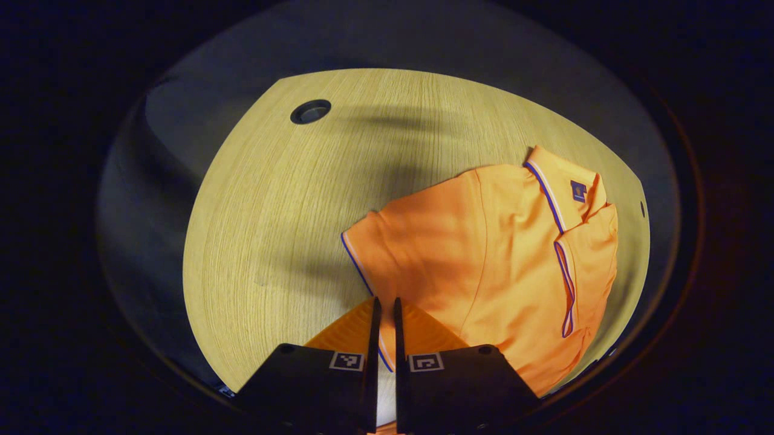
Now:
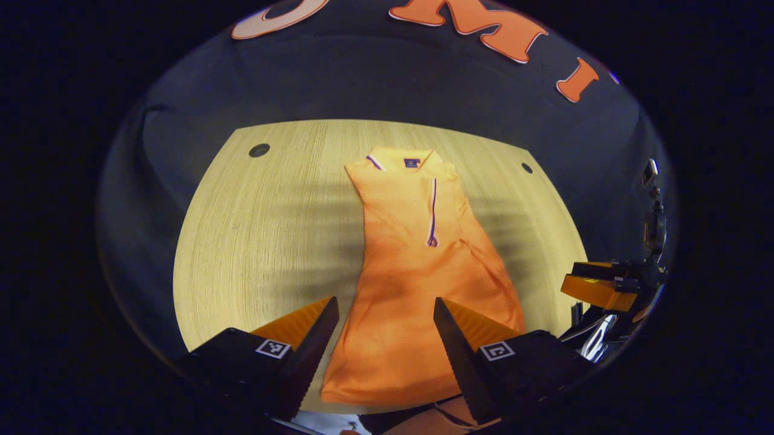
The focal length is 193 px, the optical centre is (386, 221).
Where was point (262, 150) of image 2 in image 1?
[318, 110]
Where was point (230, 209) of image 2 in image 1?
[250, 240]
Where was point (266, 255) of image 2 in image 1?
hidden
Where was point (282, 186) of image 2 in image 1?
[358, 205]
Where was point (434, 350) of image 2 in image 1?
out of view
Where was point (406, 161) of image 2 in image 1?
[573, 186]
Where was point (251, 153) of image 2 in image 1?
[298, 114]
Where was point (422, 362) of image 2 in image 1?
out of view
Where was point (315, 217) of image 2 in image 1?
[432, 299]
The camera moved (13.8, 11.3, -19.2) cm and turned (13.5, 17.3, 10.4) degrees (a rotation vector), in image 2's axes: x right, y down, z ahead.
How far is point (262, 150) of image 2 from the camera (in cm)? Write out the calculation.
Match in image 1: (318, 110)
Lens distortion: too large to triangulate
Depth ≈ 39.6 cm
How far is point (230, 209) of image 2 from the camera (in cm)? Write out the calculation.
Match in image 1: (250, 240)
Lens distortion: too large to triangulate
Depth ≈ 29.8 cm
